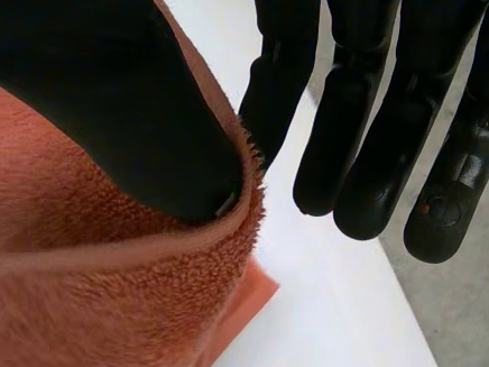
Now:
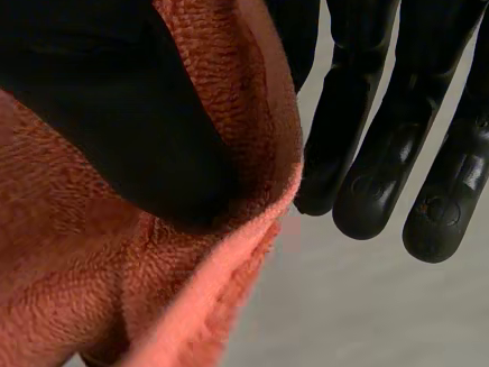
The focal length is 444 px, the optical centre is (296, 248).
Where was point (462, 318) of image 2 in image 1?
out of view
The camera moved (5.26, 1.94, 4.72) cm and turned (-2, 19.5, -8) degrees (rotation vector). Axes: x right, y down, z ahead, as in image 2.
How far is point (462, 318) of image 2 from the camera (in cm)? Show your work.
Match in image 1: out of view, so can't triangulate
Estimated depth ≈ 41.6 cm
